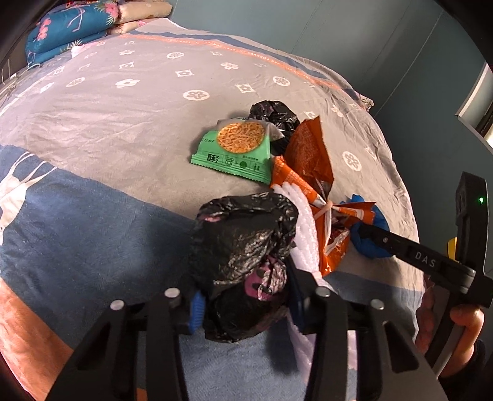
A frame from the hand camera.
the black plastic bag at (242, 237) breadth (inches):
2
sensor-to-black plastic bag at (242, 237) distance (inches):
3
